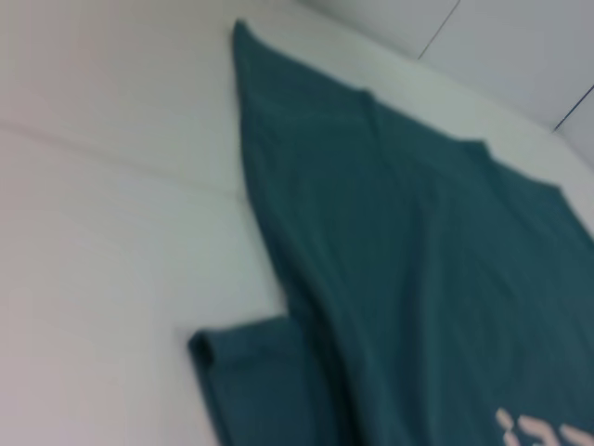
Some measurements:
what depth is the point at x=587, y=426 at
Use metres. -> 0.400 metres
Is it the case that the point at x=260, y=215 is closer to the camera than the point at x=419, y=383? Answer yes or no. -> no
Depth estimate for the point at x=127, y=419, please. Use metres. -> 0.233 metres
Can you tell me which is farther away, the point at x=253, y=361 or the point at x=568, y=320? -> the point at x=568, y=320
